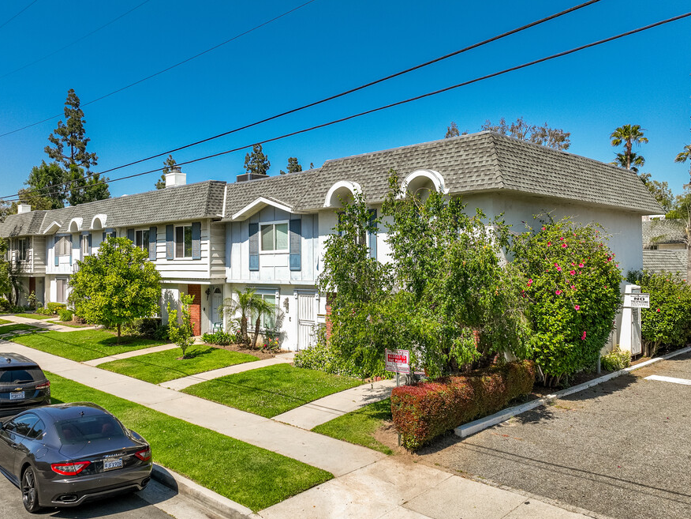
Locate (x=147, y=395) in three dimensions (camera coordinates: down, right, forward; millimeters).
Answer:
(3875, -5653, 14339)

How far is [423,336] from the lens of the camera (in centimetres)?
1010

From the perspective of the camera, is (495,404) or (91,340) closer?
(495,404)

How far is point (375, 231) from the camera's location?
1160 cm

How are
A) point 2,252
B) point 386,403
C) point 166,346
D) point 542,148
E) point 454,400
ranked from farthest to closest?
point 2,252 > point 166,346 > point 542,148 > point 386,403 > point 454,400

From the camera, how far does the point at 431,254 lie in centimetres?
1072

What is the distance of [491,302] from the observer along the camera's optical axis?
10.3m

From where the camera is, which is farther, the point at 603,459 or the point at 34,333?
the point at 34,333

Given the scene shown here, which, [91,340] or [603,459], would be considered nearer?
[603,459]

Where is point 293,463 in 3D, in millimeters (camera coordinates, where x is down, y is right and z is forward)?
(3724, -954, 9346)

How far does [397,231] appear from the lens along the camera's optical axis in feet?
37.0

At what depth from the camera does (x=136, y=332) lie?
78.8ft

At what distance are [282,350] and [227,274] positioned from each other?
4693 millimetres

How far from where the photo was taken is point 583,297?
13.0 m

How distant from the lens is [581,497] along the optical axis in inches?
320

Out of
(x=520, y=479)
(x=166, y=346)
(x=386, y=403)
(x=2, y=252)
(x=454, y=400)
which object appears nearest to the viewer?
(x=520, y=479)

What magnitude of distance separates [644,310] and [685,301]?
1971 mm

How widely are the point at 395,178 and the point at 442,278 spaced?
271cm

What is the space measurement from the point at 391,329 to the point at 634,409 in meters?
6.82

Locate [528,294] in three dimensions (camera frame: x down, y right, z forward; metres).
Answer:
(0.86, 4.54, 12.98)

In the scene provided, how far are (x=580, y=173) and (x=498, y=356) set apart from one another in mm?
8303

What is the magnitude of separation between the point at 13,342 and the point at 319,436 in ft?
65.0

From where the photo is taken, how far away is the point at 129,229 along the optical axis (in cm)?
2657
